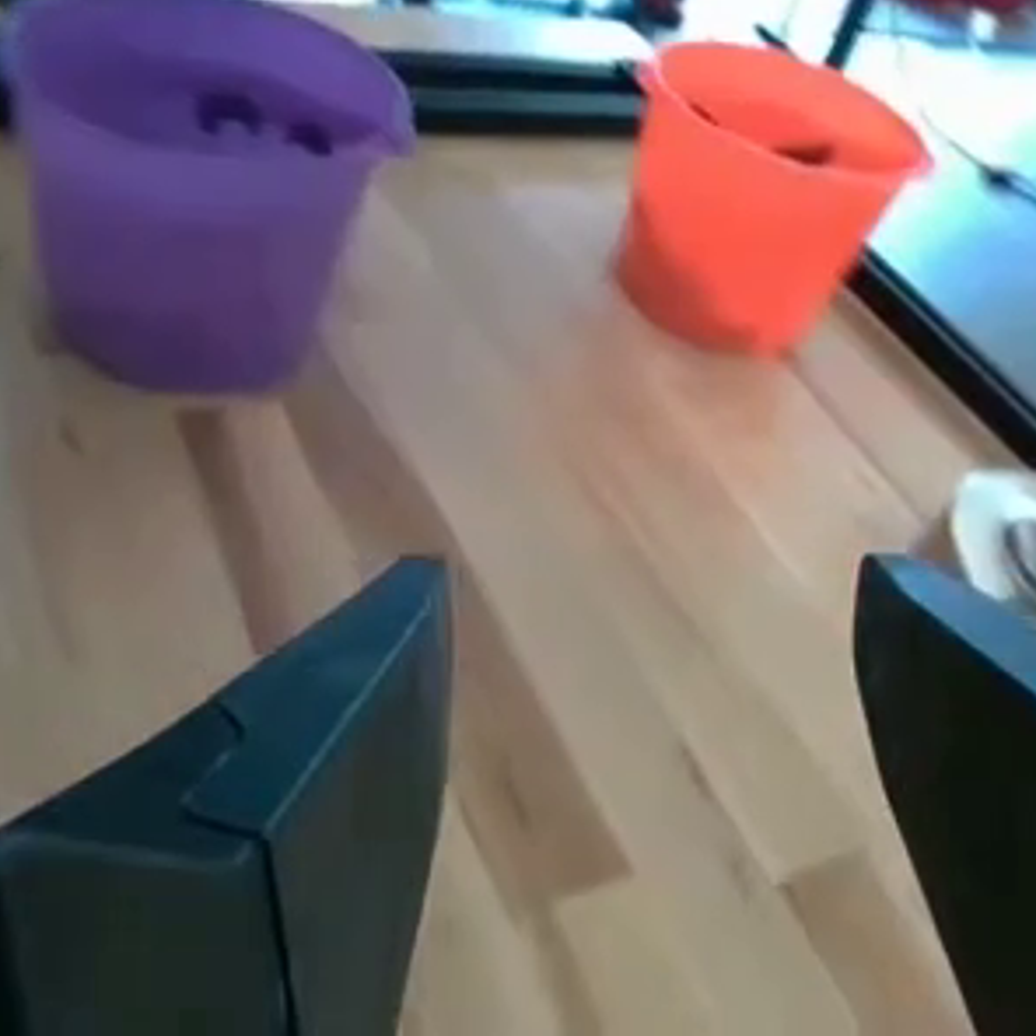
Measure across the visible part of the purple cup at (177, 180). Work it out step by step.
True size: about 12.8 cm
Edges: (9, 96), (338, 261)
Size in pixels = sqrt((338 - 9)^2 + (261 - 96)^2) = 368 px
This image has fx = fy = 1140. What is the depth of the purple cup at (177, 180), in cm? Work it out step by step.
Depth = focal length * true size / size in pixels = 1140 * 12.8 / 368 = 39.7 cm
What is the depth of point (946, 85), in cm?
389.2
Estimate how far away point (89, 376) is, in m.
0.450
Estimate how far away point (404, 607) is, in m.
0.091
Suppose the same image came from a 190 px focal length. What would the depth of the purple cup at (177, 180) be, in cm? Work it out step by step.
Depth = focal length * true size / size in pixels = 190 * 12.8 / 368 = 6.6 cm
